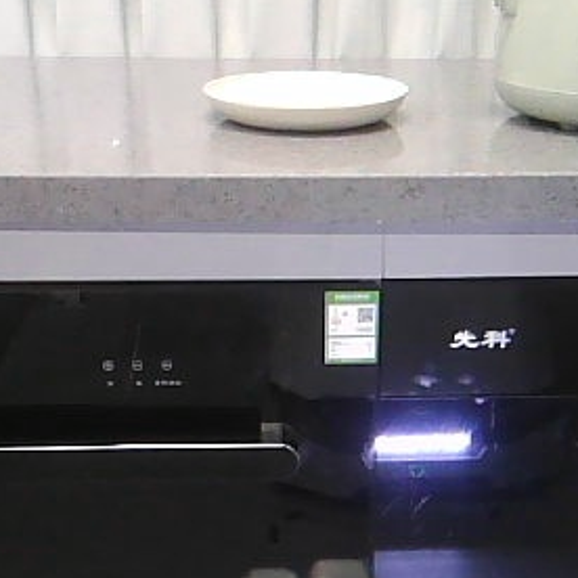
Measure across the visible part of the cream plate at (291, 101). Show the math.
True span ≈ 17.1 cm
Edges: (212, 101), (401, 101)
Span in the image = 401 − 212 = 189 px
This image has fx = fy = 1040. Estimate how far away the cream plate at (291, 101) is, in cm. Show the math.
Depth = focal length × true span ÷ span in the image = 1040 × 17.1 ÷ 189 = 94.1 cm
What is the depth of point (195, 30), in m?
1.355
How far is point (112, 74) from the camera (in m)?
1.231
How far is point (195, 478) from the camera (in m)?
0.906
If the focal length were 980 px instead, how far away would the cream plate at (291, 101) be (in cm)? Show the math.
Depth = focal length × true span ÷ span in the image = 980 × 17.1 ÷ 189 = 88.7 cm
